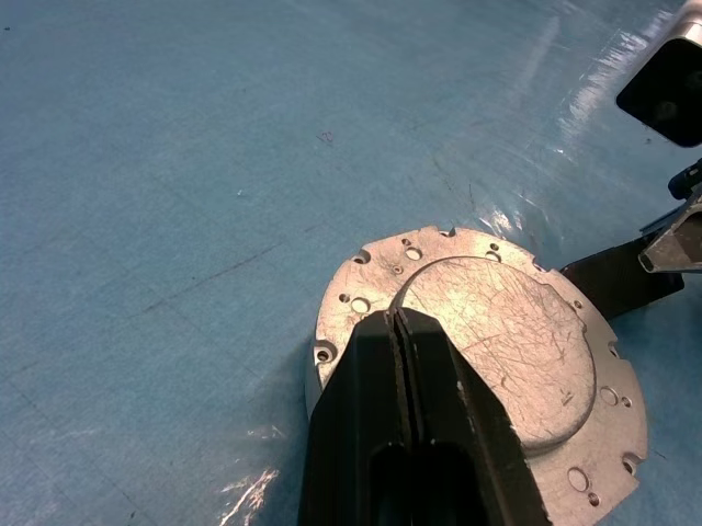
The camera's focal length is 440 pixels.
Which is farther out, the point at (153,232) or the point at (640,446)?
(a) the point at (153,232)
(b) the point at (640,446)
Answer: a
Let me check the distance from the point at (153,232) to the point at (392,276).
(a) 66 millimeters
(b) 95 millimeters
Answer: b
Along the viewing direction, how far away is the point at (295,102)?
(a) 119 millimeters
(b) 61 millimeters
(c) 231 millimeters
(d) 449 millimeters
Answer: c
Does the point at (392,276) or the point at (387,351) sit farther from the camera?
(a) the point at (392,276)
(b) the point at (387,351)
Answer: a
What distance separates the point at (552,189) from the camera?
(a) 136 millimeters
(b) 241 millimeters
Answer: b
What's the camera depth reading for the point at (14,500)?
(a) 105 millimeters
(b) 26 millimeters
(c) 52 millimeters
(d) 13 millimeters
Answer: a
